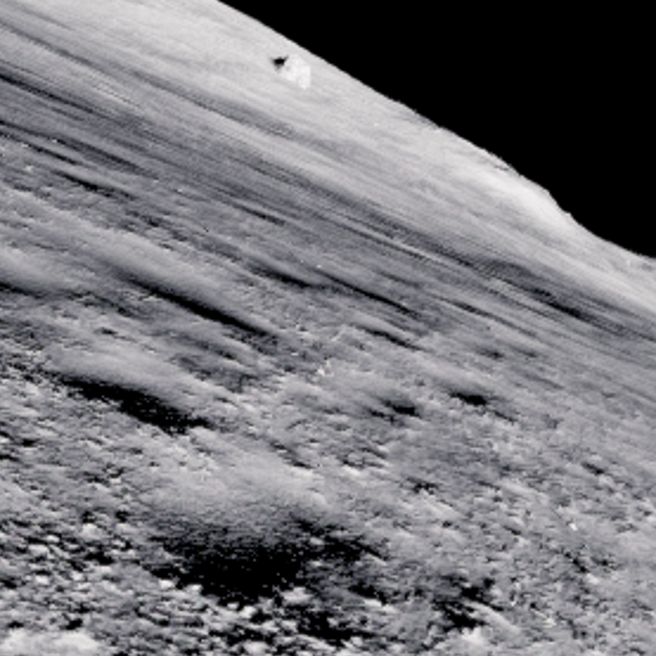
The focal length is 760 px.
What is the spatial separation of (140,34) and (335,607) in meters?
66.0

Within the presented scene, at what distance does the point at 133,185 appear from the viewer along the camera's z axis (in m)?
8.52

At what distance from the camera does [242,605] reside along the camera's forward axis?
218 cm

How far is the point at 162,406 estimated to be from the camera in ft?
10.6

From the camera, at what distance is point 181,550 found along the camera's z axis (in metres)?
2.27

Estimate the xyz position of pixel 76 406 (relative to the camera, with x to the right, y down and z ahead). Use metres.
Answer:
(-0.98, 0.30, 2.82)

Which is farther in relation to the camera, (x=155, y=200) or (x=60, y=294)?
(x=155, y=200)

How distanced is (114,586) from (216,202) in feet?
28.9

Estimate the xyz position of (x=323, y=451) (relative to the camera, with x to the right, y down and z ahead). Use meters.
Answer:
(-0.04, 0.59, 3.66)

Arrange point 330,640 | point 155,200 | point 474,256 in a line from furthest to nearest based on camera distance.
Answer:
point 474,256
point 155,200
point 330,640

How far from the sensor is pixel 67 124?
1112cm

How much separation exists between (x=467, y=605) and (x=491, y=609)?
0.39 ft

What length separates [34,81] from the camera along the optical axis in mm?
15416

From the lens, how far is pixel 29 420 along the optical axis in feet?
8.31

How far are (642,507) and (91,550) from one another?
4.46 meters

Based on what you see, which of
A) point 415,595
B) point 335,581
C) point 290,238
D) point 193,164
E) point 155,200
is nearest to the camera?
point 335,581

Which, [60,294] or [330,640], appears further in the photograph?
[60,294]

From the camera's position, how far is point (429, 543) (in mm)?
3267

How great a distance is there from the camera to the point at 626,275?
76440mm

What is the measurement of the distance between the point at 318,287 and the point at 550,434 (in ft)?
8.57

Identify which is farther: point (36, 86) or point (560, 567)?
point (36, 86)

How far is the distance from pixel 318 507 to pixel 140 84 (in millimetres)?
33237

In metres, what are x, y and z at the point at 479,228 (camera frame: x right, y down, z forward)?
(8.23, -5.58, 47.38)
